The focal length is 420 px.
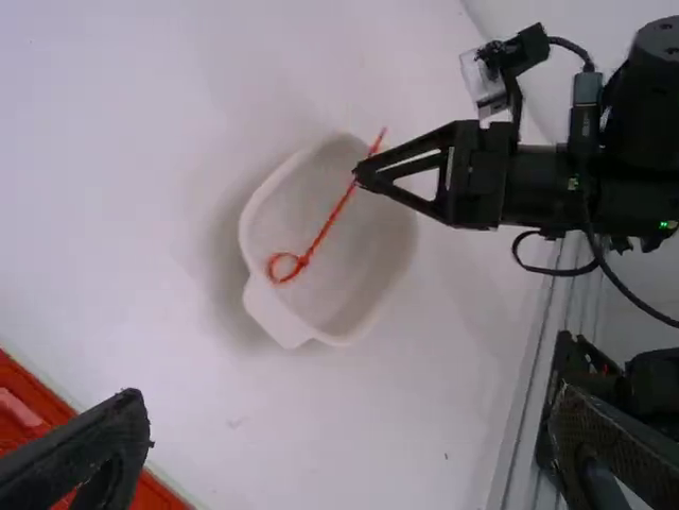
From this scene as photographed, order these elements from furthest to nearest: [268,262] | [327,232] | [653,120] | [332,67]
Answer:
1. [332,67]
2. [327,232]
3. [268,262]
4. [653,120]

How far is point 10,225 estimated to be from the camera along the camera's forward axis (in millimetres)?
242

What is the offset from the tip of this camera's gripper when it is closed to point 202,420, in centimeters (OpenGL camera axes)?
(-10.0, -7.5, -18.5)

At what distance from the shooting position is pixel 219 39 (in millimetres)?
383

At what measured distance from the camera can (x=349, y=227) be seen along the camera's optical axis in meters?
0.42

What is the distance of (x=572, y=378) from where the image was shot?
0.53m

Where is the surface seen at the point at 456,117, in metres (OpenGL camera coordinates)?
(0.169, 0.221, -0.644)

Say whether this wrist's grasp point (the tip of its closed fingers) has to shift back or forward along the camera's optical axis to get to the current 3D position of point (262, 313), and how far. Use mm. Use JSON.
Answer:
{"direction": "forward", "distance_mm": 195}

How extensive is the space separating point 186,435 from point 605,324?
686mm

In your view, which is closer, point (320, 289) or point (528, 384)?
point (320, 289)

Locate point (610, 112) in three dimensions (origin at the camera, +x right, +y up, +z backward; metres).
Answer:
(0.155, 0.087, -0.243)

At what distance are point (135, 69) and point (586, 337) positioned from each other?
26.42 inches

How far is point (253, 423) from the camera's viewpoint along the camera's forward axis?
0.30 metres

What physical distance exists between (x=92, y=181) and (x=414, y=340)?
1.057 feet

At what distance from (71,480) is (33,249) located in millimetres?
232

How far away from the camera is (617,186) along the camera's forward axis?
0.834 ft

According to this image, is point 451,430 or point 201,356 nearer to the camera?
point 201,356

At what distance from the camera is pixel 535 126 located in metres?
0.85

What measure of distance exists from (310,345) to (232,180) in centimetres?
15.5

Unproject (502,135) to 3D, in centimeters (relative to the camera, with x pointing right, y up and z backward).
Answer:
(9.6, 7.7, -25.9)

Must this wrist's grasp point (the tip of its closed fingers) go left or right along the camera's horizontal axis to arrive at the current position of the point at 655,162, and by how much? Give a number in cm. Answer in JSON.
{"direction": "right", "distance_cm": 17.3}

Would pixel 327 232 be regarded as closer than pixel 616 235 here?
No

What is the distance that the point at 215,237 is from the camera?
0.33 metres

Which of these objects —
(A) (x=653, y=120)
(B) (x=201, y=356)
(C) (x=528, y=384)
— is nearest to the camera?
(A) (x=653, y=120)

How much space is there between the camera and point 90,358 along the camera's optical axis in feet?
0.82

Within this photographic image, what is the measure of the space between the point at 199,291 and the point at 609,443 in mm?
279

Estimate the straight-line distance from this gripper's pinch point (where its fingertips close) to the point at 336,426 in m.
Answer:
0.27
